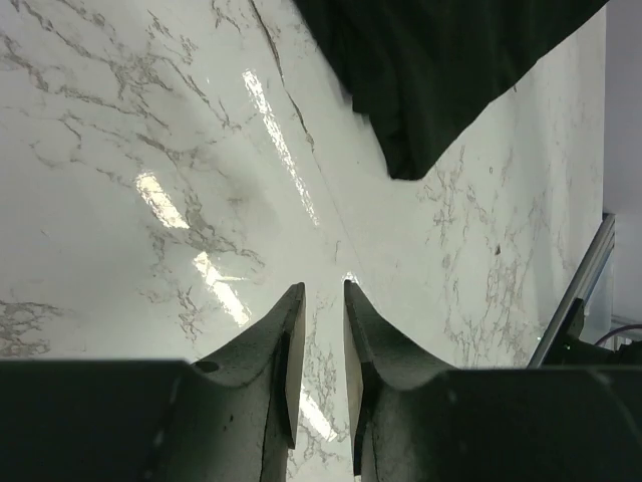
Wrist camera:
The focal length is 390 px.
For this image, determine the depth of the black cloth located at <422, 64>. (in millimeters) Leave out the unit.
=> 227
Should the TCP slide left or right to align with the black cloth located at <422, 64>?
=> right
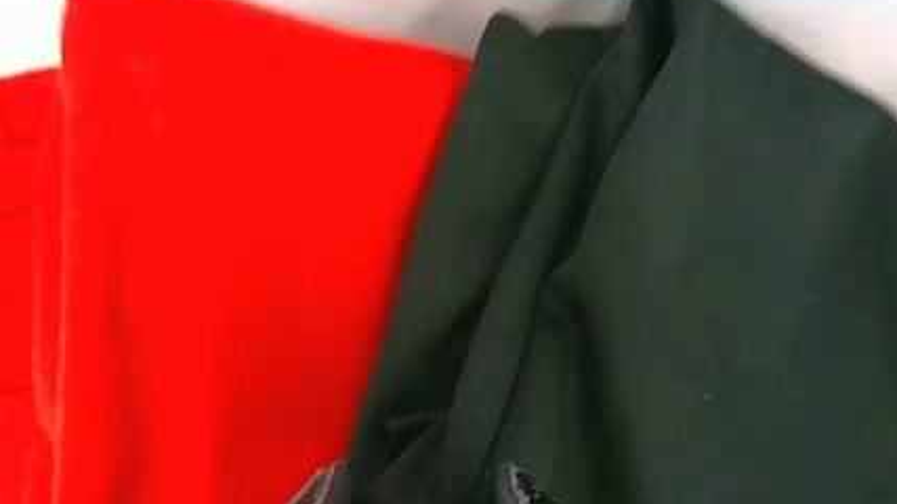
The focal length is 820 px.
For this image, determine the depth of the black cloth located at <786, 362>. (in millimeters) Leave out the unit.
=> 167
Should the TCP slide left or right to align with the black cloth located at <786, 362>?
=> right
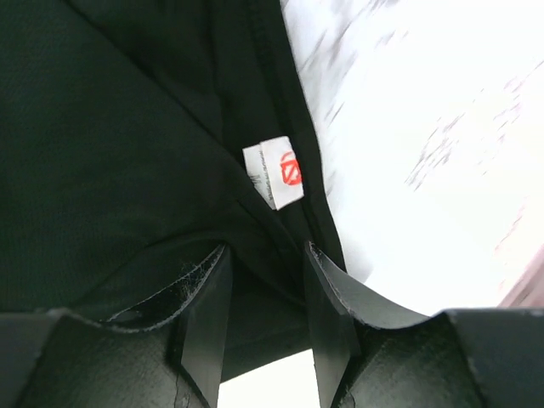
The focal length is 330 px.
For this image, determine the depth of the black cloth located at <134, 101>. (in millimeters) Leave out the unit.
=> 119
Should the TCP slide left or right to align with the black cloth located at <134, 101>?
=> left
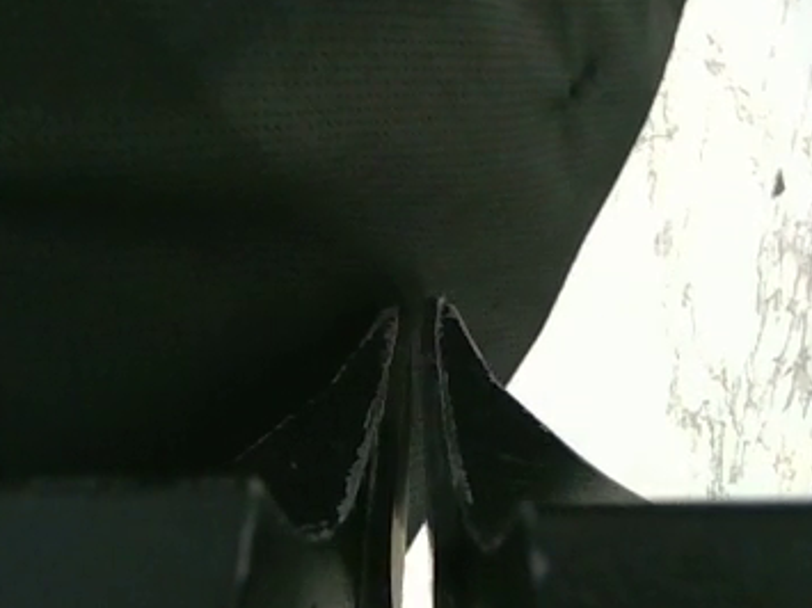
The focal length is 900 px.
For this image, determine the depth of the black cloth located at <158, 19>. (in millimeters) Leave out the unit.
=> 100
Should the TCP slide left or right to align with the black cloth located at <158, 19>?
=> left
